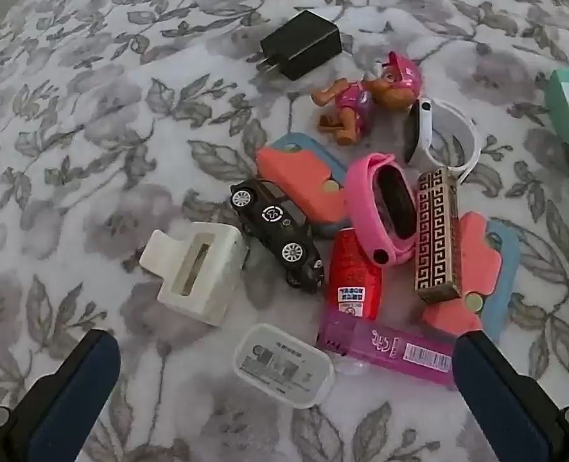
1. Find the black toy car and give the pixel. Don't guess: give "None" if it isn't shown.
279,232
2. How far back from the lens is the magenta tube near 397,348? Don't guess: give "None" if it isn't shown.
The magenta tube near 397,348 sits 0.18 meters from the camera.
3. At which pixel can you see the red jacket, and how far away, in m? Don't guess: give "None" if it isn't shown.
None
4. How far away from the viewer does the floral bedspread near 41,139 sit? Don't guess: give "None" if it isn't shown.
Looking through the camera, the floral bedspread near 41,139 is about 0.32 meters away.
